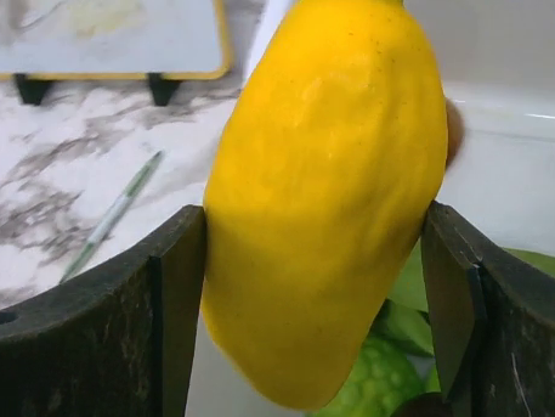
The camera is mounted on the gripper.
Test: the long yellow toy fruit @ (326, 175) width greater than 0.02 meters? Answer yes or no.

Yes

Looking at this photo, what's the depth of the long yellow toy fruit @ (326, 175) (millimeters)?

Approximately 126 millimeters

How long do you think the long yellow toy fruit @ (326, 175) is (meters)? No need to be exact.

Approximately 0.11 meters

